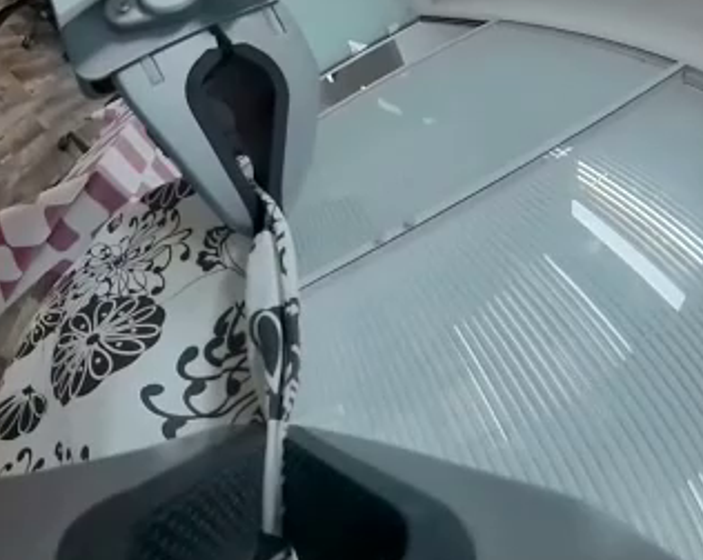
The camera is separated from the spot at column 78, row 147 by 1.266 meters.
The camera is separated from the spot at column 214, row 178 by 0.143 meters.
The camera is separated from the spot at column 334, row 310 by 0.908 meters.
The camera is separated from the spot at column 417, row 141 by 1.231 meters.
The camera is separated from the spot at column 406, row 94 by 1.511 meters.
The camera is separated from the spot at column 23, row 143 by 0.966 meters.
